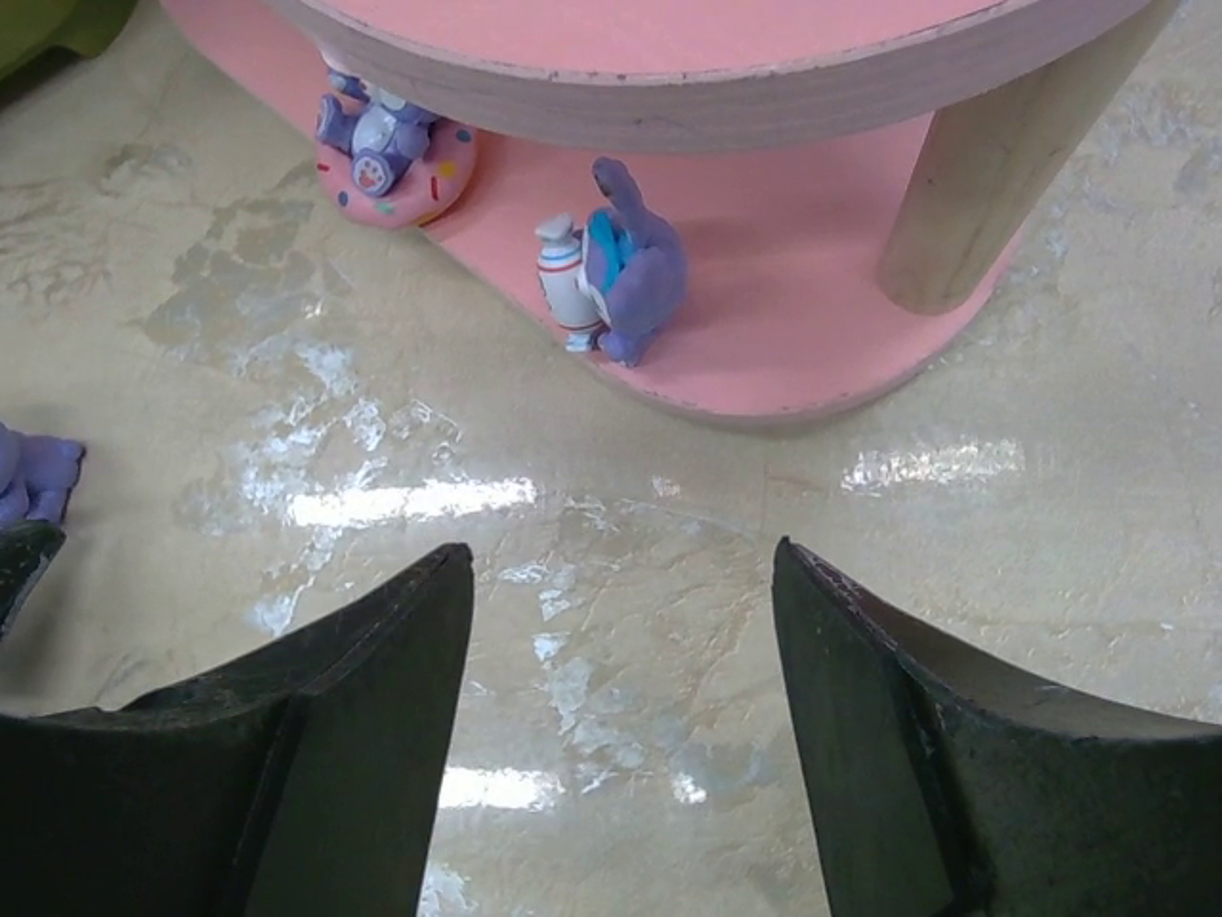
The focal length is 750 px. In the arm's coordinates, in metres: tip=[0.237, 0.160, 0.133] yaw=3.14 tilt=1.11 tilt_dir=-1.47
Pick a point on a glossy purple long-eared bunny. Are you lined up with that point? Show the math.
Glossy purple long-eared bunny: pixel (41, 467)
Where the gripper would land if lowered straight down: (691, 594)
Offset right in the image: about -0.259 m
Offset up in the image: about 0.052 m
Image right, in the arm's axes = (cos(yaw), sin(yaw)) = (cos(3.14), sin(3.14)) = (-1.000, 0.002)
Image up, in the arm's axes = (-sin(yaw), cos(yaw)) = (-0.002, -1.000)
Move = offset right * image right + offset up * image up = -0.259 * (-1.000, 0.002) + 0.052 * (-0.002, -1.000) = (0.259, -0.053) m
Target = tip + move = (0.237, 0.160) + (0.259, -0.053) = (0.496, 0.107) m
Length of the move = sqrt(0.259^2 + (-0.053)^2) = 0.264 m
Lined up (within 0.02 m)? 0.264 >= 0.02, so no
